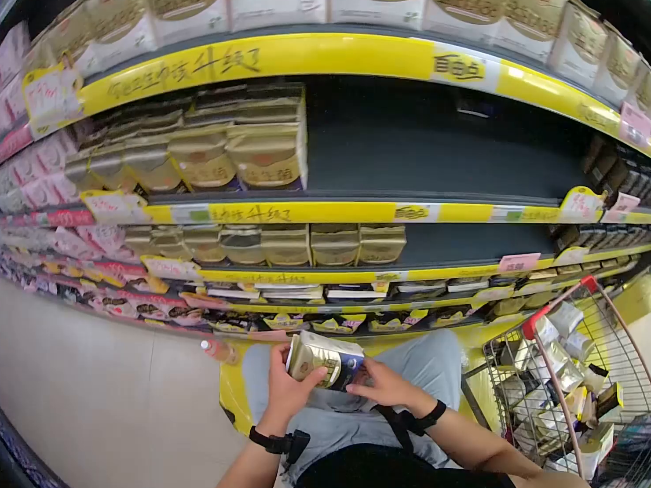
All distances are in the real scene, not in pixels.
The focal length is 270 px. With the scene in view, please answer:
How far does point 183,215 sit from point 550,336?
1002mm

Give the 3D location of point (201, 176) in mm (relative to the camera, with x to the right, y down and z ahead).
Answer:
(-175, -91, 342)

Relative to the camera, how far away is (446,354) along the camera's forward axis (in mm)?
611

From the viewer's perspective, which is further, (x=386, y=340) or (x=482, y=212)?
(x=386, y=340)

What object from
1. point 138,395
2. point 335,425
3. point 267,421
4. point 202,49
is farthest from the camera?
point 138,395

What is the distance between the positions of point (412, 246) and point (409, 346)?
37.8 cm

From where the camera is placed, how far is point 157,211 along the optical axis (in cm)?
40.3

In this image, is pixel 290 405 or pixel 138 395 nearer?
pixel 290 405

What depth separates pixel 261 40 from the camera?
190 mm

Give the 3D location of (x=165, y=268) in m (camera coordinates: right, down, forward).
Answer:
(-0.411, 0.069, 0.605)

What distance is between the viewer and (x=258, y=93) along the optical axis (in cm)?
35.5

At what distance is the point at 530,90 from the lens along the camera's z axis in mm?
196

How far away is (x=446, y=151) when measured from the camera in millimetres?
548

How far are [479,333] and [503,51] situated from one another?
1.175 meters

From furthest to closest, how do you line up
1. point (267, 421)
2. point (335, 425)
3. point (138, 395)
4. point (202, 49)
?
point (138, 395) > point (335, 425) > point (267, 421) > point (202, 49)

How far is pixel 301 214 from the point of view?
41.8 centimetres

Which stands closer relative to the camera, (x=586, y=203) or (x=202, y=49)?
(x=202, y=49)

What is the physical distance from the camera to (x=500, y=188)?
532 millimetres

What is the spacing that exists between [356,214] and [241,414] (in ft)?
3.354

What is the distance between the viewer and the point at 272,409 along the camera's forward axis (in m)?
0.395

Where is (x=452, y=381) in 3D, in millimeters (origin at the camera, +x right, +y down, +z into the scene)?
(317, 361, 574)

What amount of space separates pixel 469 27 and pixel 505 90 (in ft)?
0.262

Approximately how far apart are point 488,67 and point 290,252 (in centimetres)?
46.3
